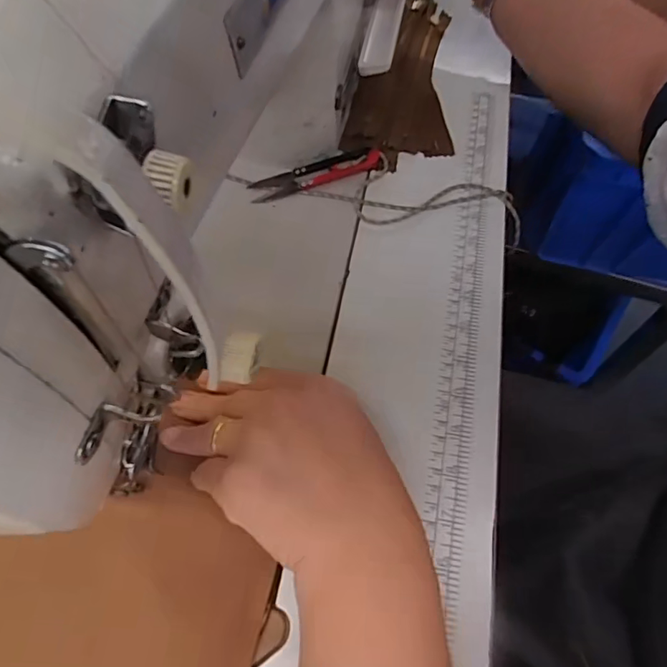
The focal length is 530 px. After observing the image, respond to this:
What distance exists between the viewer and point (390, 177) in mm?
422

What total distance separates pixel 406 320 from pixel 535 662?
248 mm

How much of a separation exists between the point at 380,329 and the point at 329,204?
11.3 cm

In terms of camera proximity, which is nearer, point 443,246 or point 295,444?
point 295,444

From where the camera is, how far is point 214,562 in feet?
0.897

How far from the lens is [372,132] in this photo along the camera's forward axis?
43.3cm

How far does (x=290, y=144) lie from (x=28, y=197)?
1.001 feet

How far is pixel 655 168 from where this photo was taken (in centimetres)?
34.7

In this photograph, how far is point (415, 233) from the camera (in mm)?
390

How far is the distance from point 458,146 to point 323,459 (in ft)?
1.028

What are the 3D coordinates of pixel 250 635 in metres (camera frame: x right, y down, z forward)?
(-0.041, 0.150, 0.263)

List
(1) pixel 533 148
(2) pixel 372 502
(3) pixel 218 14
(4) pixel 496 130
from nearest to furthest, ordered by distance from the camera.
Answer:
(3) pixel 218 14 → (2) pixel 372 502 → (4) pixel 496 130 → (1) pixel 533 148

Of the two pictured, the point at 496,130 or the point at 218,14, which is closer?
the point at 218,14

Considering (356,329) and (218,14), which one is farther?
(356,329)

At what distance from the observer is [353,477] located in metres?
0.237

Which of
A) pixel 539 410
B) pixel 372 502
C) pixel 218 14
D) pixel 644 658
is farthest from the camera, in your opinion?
pixel 539 410

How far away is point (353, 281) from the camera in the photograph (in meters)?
0.373

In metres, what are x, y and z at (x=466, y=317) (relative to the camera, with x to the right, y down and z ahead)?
(0.091, -0.011, 0.358)

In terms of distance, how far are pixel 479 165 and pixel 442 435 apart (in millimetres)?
237

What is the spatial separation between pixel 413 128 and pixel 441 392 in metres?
0.238

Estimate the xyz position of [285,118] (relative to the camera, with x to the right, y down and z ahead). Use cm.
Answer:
(-3.5, -15.6, 38.1)

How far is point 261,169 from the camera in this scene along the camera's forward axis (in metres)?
0.416

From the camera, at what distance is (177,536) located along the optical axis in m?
0.276
